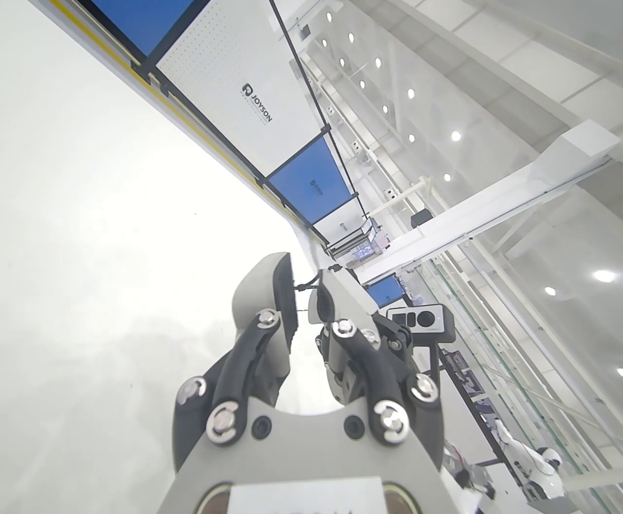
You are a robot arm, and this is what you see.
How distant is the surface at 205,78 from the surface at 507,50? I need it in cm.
About 340 centimeters.
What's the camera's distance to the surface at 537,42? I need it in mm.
About 2214 millimeters.
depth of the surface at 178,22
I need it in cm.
About 141 centimeters.
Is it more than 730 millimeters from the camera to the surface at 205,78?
Yes.
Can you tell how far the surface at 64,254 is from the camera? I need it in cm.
About 16 centimeters.
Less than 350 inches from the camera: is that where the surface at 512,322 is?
Yes.
